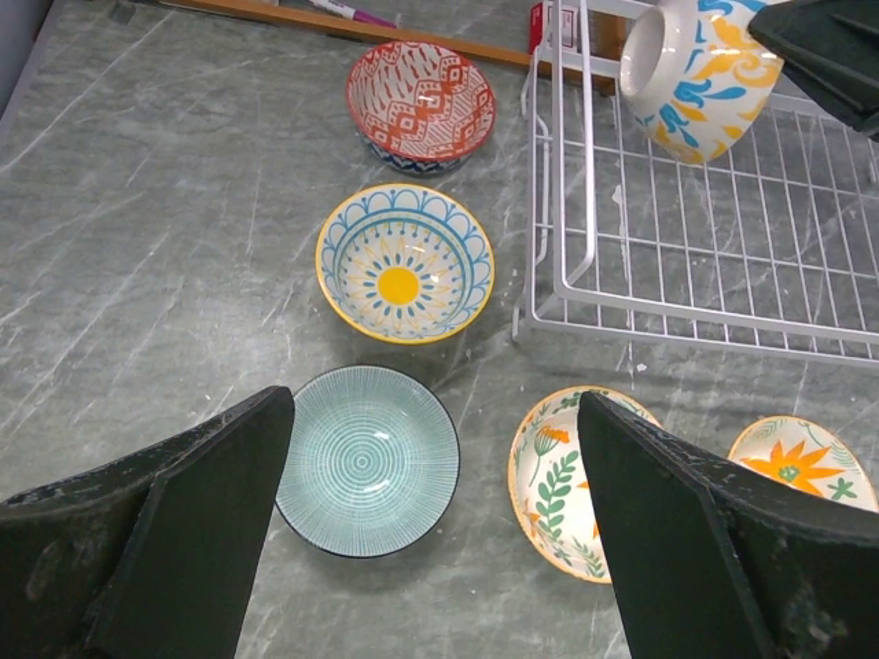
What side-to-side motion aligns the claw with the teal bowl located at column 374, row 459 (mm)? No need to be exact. 45 mm to the left
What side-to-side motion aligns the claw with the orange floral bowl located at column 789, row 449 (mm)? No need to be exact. 263 mm to the right
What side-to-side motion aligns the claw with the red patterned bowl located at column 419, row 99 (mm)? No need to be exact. 23 mm to the left
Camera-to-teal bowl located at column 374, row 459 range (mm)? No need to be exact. Approx. 359 mm
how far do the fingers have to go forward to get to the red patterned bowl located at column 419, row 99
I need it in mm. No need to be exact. Approx. 370 mm
